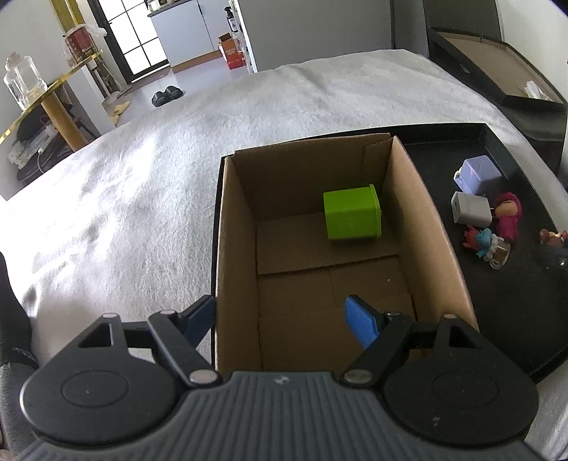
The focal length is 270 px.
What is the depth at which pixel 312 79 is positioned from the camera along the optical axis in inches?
18.86

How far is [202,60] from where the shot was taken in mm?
1990

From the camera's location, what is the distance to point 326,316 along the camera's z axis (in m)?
0.21

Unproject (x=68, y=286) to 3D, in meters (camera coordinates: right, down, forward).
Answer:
(-0.315, 0.074, 0.295)

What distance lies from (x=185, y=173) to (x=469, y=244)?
38.1cm

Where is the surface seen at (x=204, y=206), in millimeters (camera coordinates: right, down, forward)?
(-93, -36, 316)

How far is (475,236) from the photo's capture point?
0.21 m

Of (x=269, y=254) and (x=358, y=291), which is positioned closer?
(x=358, y=291)

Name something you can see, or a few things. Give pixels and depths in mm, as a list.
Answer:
- green cube (351,216): 208 mm
- white blanket (142,195): 366 mm
- cardboard box (234,248): 180 mm

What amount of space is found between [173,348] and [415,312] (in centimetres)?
18.8

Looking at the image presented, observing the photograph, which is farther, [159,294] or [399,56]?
[399,56]

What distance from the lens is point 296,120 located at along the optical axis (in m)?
0.40

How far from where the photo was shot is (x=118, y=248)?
1.016 feet

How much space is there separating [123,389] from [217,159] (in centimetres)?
37.0

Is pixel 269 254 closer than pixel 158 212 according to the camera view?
Yes

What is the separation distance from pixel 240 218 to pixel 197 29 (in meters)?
2.49

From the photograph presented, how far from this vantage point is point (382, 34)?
1144 millimetres

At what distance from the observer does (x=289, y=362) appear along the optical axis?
0.19 metres
